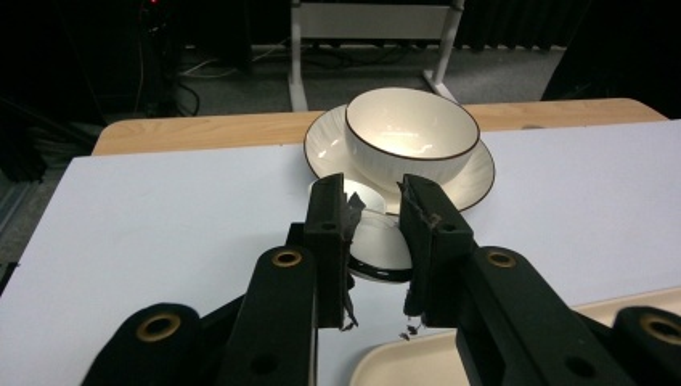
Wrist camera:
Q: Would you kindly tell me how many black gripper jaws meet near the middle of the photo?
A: There are two black gripper jaws.
Q: Going by depth from the camera, is the white bowl near (410, 134) the nearer one relative to the point near (378, 242)?
A: No.
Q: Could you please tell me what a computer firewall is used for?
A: Blocking unwanted network traffic.
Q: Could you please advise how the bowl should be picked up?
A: Gently, with a steady grip.
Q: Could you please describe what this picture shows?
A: A black robot gripper is reaching over a white-covered table, with a cream bowl resting on a matching dark-rimmed plate and part of a beige tray in view.
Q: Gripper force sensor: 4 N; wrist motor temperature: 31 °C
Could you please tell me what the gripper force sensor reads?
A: 4 N
